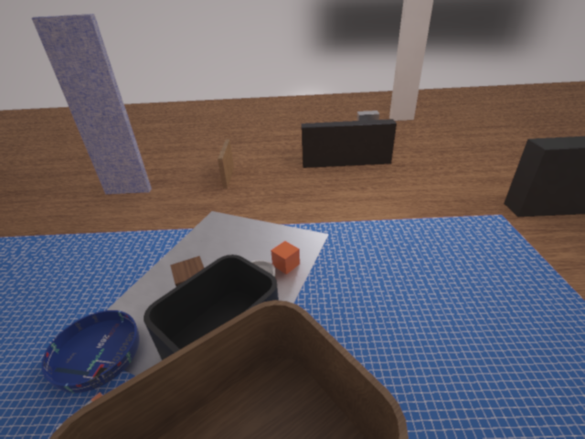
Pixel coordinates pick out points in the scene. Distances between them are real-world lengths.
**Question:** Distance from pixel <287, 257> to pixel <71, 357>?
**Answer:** 332 millimetres.

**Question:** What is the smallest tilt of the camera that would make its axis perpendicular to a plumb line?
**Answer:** 34 degrees.

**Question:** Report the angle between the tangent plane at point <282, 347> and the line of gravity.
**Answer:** 0 degrees.

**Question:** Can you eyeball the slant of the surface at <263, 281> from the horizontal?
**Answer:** 90 degrees.

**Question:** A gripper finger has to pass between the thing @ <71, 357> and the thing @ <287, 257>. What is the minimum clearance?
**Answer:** 229 millimetres.

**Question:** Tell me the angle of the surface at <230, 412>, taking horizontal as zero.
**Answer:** 0 degrees.

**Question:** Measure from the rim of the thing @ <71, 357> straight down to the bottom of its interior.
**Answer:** 18 millimetres.

